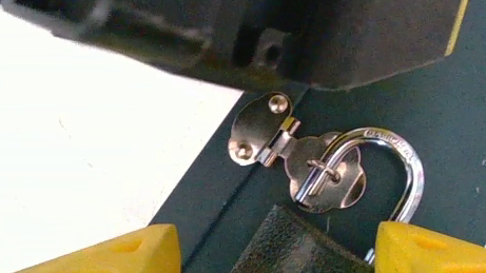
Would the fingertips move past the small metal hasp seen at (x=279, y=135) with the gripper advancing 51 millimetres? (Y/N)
Y.
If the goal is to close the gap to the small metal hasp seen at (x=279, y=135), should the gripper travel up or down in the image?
Up.
